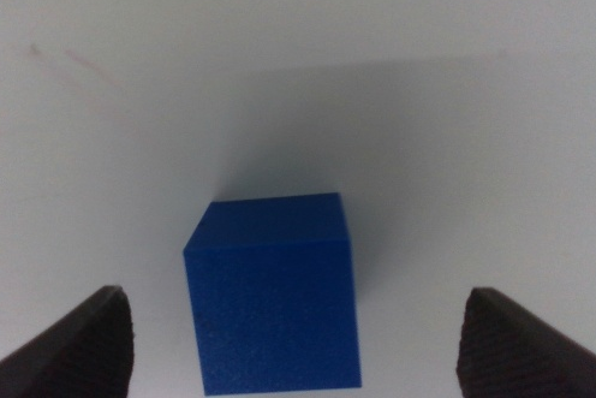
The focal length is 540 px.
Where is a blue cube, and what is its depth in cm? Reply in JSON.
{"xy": [269, 269], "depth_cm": 15.9}
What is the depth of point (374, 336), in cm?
21.6
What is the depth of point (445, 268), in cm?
20.7
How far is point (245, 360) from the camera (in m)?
0.166
